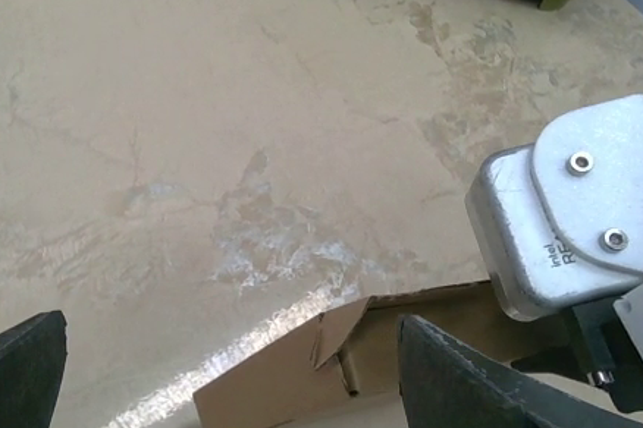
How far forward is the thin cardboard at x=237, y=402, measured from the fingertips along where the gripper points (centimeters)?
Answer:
3.9 centimeters.
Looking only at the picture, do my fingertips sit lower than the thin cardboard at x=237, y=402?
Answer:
No.
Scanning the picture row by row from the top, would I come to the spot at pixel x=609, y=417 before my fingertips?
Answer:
No.
